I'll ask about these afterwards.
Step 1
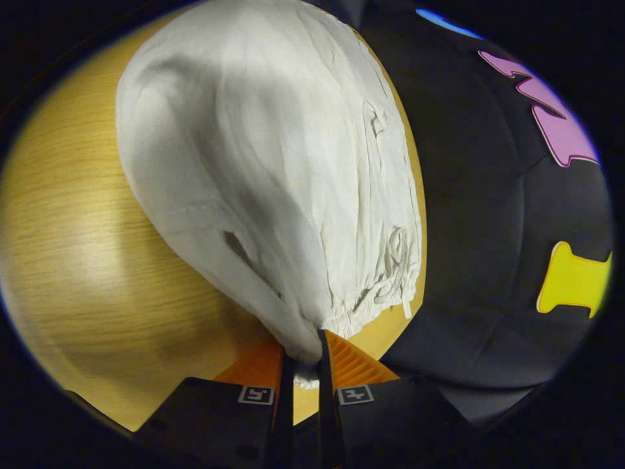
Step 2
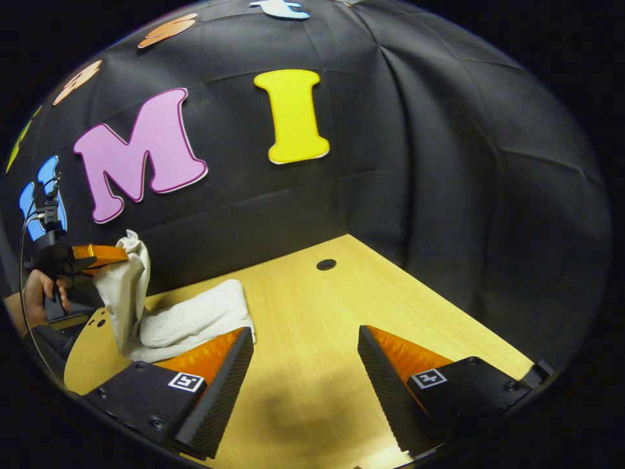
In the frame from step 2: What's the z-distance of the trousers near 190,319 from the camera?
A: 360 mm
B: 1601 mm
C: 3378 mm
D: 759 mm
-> A: 360 mm
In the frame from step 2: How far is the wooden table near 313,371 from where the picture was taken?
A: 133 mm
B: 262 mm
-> B: 262 mm
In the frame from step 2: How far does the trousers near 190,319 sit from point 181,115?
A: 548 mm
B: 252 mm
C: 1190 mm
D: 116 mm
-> A: 548 mm
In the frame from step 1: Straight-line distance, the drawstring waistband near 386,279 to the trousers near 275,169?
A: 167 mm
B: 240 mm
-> A: 167 mm
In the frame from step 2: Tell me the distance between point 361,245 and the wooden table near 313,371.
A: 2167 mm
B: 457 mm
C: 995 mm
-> B: 457 mm
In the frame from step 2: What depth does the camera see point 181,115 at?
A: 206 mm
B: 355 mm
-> B: 355 mm
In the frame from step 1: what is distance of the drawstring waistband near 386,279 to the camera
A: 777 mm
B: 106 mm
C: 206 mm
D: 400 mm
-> C: 206 mm
